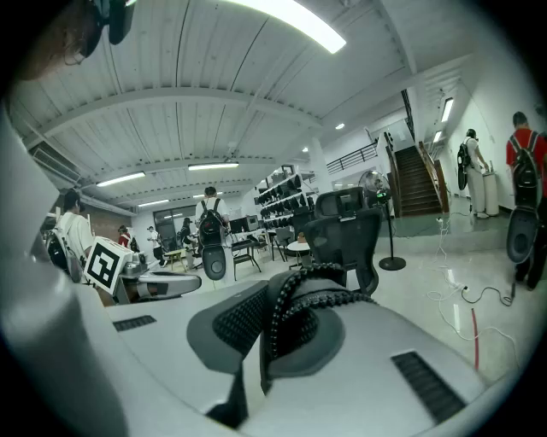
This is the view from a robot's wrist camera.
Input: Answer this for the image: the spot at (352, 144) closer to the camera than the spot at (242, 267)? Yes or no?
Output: No
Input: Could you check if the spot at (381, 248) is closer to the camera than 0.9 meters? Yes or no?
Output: No
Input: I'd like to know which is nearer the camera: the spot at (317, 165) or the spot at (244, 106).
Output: That would be the spot at (244, 106).
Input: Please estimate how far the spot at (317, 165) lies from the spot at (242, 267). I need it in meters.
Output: They're about 3.01 meters apart.
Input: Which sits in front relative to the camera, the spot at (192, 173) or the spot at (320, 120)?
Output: The spot at (320, 120) is closest.
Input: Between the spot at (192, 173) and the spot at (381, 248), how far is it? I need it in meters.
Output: That's roughly 5.30 meters.
